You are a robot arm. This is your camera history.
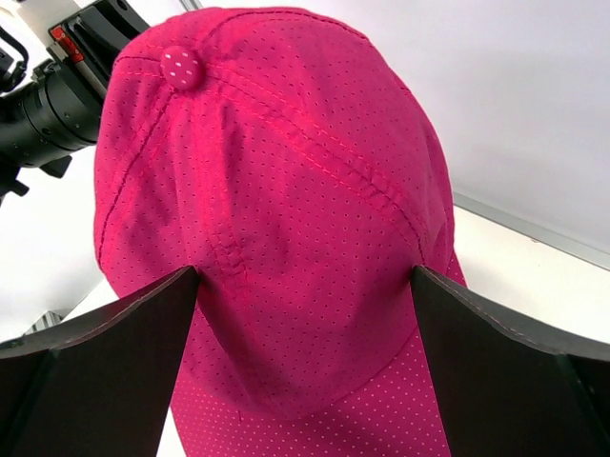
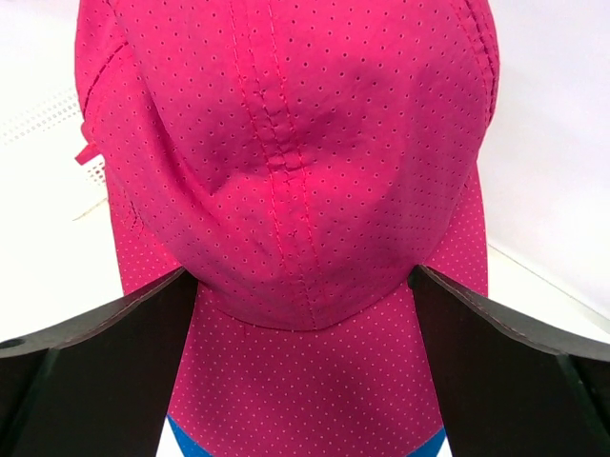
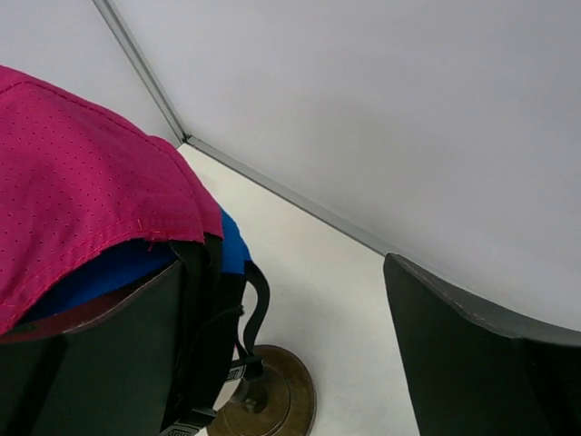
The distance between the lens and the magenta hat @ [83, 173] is 13.0 cm.
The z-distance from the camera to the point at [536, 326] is 7.6 cm.
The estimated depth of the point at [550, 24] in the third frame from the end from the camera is 33.8 cm.
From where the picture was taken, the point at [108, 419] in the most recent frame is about 8.3 cm away.
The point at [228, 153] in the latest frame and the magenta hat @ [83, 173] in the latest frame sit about 73.0 cm from each other.
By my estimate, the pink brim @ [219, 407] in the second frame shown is 17.3 cm from the camera.
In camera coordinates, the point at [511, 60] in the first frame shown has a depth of 38.9 cm.
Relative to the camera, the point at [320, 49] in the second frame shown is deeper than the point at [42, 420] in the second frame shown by 3.5 cm.
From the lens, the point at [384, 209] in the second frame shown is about 12.9 cm away.
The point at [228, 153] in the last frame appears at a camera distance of 84.1 cm.
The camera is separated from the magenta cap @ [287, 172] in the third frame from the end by 14.0 cm.
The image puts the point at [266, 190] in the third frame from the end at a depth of 14.2 cm.
